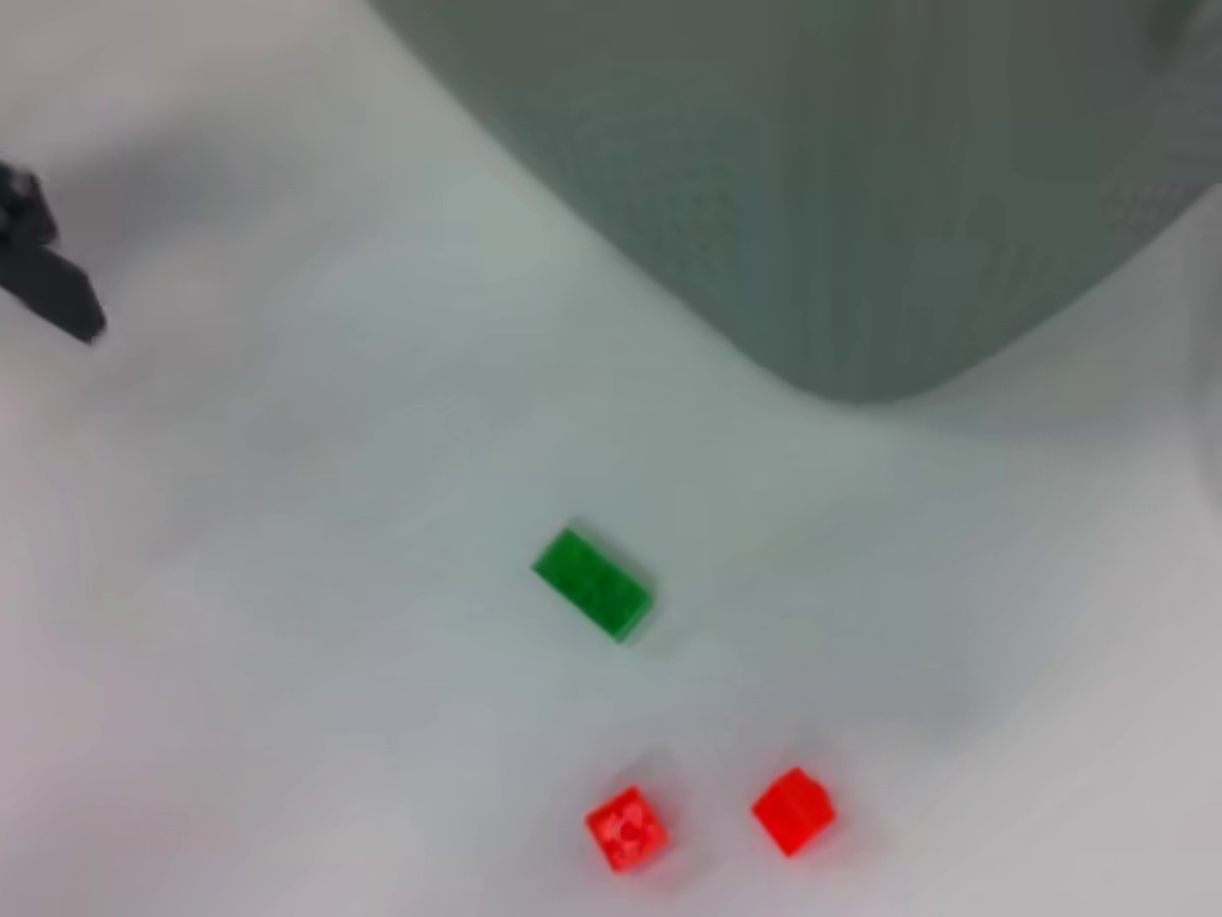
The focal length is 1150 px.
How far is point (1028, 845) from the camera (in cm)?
29.9
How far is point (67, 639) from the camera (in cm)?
36.1
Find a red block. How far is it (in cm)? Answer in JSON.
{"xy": [795, 810], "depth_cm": 30.5}
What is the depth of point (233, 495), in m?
0.373
